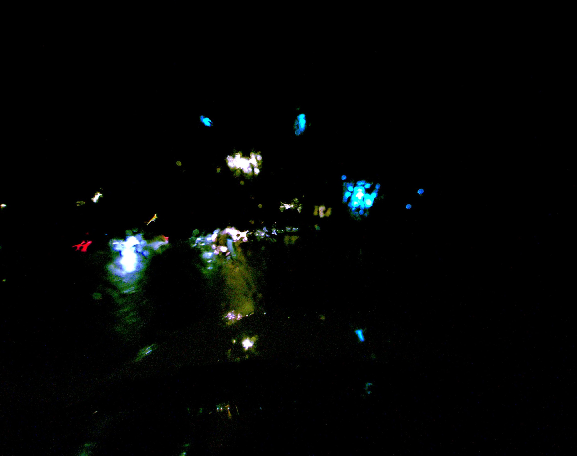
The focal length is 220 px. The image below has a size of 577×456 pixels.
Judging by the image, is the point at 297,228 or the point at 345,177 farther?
the point at 297,228

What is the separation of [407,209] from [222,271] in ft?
21.6

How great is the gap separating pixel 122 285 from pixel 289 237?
2476 inches

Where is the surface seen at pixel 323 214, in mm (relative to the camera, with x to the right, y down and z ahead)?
(3284, -1257, 22836)

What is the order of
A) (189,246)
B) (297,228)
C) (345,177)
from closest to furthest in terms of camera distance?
(345,177)
(189,246)
(297,228)

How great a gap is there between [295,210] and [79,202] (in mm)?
51060

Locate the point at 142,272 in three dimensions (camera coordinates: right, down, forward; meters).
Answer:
(-5.64, 1.70, 8.12)

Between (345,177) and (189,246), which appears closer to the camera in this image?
(345,177)

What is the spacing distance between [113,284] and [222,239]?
2225cm

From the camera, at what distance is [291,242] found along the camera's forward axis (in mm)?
68954

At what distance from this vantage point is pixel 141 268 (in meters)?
9.04

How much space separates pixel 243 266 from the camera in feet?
30.3

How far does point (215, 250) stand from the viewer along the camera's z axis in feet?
56.9

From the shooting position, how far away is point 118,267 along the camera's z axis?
9912mm

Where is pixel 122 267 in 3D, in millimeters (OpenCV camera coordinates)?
(-7638, 1808, 9693)

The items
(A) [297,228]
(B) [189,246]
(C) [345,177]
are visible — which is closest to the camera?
(C) [345,177]

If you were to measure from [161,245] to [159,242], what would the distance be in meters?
0.42

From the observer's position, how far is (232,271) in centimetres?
822

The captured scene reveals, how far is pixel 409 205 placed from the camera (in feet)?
18.6

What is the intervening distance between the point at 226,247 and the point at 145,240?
7.25 m

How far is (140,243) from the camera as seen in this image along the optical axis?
18535 mm

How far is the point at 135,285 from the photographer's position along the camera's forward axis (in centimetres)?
644
